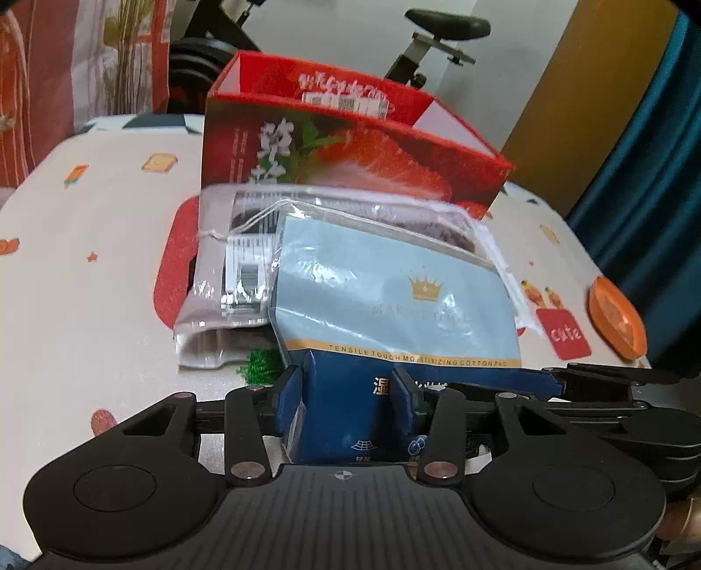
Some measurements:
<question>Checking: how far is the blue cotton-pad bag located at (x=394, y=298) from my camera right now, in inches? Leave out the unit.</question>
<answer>6.9</answer>
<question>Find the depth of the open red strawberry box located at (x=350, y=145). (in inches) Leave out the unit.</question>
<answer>10.1</answer>
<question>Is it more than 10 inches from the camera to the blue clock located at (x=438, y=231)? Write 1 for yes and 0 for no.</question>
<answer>no blue clock in this image</answer>
